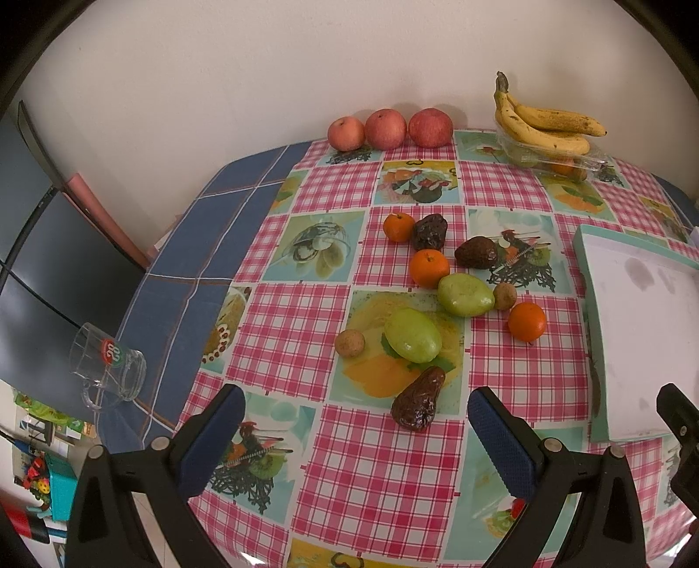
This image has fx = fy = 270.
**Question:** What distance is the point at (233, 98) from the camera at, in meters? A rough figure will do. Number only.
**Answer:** 0.43

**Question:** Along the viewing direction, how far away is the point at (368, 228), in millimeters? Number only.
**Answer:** 324

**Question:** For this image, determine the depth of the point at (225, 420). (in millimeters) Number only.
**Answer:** 84

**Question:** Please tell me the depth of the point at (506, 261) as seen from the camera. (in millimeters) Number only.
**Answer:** 254

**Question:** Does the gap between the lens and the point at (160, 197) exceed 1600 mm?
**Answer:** no

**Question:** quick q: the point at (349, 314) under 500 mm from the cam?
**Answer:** yes

